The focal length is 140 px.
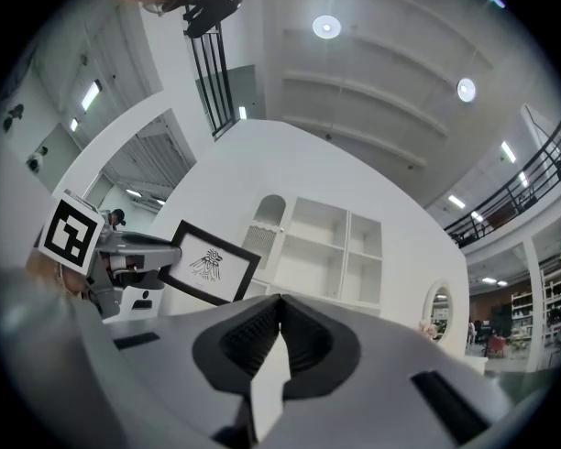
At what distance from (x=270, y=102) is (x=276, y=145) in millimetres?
2554

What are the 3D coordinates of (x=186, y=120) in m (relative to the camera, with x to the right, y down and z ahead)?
(-1.062, -1.168, 1.162)

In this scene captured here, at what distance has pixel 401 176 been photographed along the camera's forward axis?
312.6 centimetres

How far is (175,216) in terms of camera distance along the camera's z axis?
1.201 m

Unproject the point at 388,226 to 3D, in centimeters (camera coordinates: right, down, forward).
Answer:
(105.9, 2.3, 115.2)

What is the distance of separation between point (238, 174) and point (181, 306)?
4.376ft

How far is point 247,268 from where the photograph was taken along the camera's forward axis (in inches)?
9.28

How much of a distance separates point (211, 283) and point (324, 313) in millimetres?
204

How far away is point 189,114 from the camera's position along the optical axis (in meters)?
1.164

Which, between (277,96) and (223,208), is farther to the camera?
(277,96)

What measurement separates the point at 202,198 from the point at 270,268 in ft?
3.464

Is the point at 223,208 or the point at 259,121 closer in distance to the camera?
the point at 223,208

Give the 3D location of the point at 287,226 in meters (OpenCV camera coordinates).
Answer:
(0.044, 0.015, 0.872)

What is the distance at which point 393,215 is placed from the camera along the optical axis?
1211 millimetres

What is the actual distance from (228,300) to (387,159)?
15.158 feet

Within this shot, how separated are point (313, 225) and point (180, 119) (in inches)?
70.15

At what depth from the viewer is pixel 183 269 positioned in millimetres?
196

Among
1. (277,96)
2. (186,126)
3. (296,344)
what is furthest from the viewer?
(277,96)

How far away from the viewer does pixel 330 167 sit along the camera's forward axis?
1516mm

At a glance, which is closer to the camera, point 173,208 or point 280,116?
point 173,208

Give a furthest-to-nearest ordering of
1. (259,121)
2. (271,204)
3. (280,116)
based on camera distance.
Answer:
(280,116) → (259,121) → (271,204)

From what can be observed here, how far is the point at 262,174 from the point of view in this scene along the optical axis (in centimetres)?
143.0

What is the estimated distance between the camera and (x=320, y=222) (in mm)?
1162
